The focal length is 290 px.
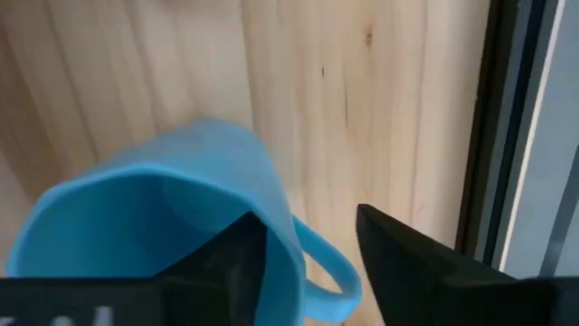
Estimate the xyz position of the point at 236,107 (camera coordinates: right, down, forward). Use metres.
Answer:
(-0.028, -0.032, 0.165)

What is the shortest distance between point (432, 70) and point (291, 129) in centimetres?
8.6

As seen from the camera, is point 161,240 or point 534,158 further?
point 534,158

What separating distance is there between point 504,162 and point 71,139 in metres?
0.249

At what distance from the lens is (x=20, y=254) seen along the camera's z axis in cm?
8.0

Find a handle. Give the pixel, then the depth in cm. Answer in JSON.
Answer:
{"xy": [336, 271], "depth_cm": 13.5}

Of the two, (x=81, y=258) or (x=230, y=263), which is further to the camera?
(x=81, y=258)

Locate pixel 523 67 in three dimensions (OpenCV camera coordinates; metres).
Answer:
(0.123, -0.050, 0.153)

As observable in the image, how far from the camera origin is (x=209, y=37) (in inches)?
5.98

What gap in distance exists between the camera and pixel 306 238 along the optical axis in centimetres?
15.0

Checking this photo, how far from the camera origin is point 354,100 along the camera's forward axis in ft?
0.552

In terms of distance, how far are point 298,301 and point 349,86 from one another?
0.384ft

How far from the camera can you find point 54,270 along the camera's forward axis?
0.094 meters

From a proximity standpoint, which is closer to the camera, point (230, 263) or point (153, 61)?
point (230, 263)

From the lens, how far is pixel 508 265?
0.678 feet

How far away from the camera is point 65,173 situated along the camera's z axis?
171 mm

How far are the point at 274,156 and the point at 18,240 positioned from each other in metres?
0.120

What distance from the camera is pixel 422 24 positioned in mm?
157

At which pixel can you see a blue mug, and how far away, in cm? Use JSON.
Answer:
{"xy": [155, 208], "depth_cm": 16.4}
